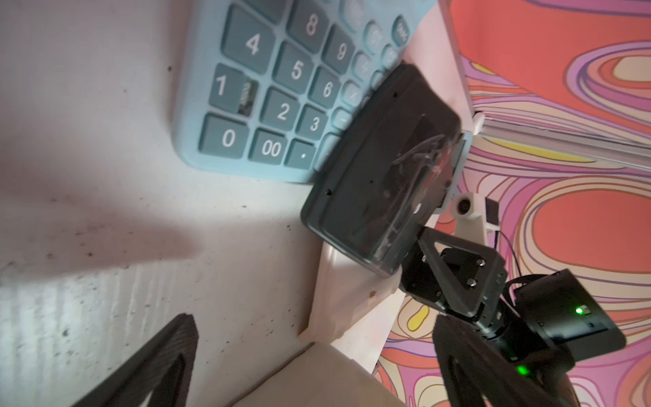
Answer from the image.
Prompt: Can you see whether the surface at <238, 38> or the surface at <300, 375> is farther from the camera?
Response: surface at <300, 375>

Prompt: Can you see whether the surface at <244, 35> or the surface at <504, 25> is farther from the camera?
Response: surface at <504, 25>

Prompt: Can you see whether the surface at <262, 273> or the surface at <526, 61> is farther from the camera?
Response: surface at <526, 61>

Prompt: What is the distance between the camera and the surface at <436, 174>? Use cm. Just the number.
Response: 16.2

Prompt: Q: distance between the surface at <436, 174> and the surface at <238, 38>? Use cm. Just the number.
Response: 14.1

